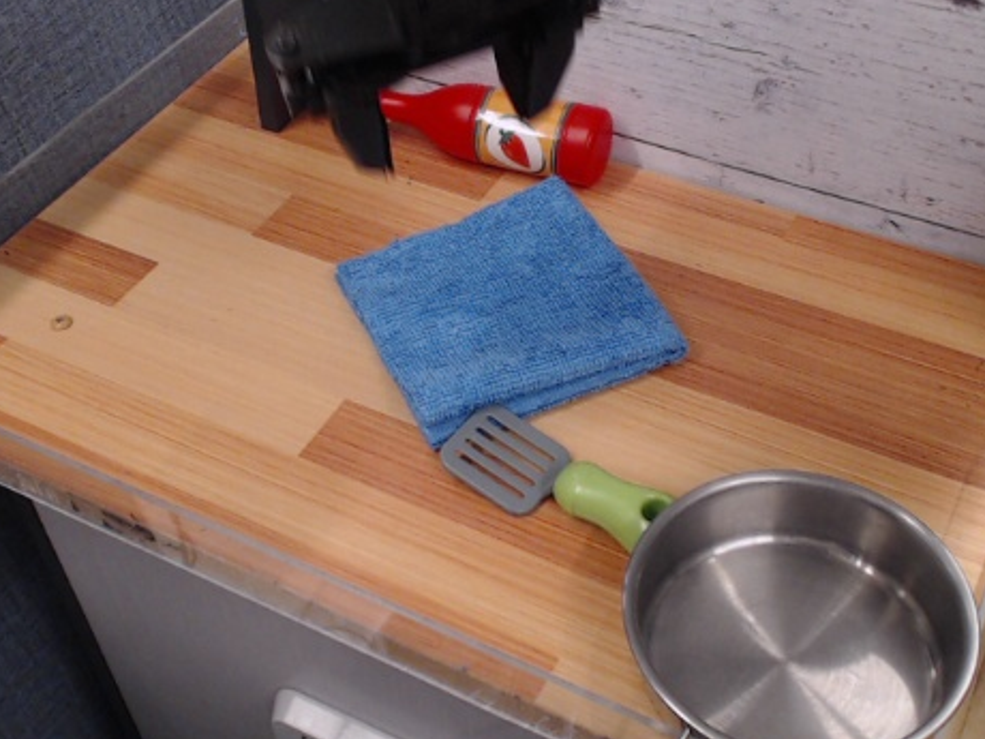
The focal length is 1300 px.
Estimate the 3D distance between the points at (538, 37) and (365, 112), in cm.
6.0
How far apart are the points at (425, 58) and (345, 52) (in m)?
0.033
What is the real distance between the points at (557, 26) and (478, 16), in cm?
3.0
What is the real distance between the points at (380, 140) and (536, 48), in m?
0.058
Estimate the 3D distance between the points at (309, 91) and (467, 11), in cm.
5.4
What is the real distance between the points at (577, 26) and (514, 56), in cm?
4.7
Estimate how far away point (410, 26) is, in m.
0.372
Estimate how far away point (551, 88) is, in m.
0.432
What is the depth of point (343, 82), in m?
0.387
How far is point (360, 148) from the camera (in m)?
0.413
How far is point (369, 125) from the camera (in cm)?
40.1
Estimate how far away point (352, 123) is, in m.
0.396
